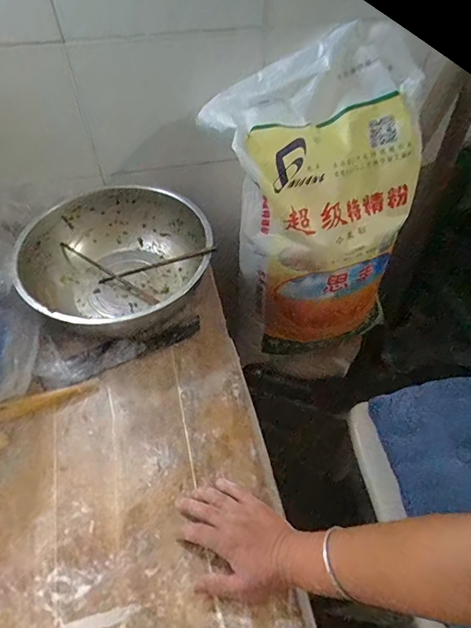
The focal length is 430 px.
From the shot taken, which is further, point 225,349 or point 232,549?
point 225,349

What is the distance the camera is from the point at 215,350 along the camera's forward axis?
0.68 metres

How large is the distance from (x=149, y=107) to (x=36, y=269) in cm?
40.0

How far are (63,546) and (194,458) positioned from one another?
7.30 inches

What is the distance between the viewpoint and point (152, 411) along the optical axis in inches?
24.43

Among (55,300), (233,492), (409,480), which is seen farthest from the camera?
(409,480)

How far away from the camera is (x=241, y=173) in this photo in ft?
2.53

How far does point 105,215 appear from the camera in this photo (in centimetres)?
79.1

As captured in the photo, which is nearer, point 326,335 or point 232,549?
point 232,549

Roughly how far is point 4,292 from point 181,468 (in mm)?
351

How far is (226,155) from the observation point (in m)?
0.78

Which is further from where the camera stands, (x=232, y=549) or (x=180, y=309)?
(x=180, y=309)

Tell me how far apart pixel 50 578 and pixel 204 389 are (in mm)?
296

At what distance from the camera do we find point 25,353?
624 mm

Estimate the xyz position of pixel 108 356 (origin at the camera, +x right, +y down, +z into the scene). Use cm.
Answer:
(-19.8, 6.7, 66.7)

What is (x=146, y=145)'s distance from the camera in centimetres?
91.2

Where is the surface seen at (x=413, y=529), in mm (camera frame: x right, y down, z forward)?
(156, 189, 373)

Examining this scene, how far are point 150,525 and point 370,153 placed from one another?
75.3cm

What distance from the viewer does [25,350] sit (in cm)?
62.4

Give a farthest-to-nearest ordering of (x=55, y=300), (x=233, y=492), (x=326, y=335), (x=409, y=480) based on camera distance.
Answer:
1. (x=326, y=335)
2. (x=409, y=480)
3. (x=55, y=300)
4. (x=233, y=492)

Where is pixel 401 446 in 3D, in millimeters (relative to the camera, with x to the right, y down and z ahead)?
(320, 255, 822)

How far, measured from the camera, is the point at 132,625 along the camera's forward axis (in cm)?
46.9

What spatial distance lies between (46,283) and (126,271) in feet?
0.44
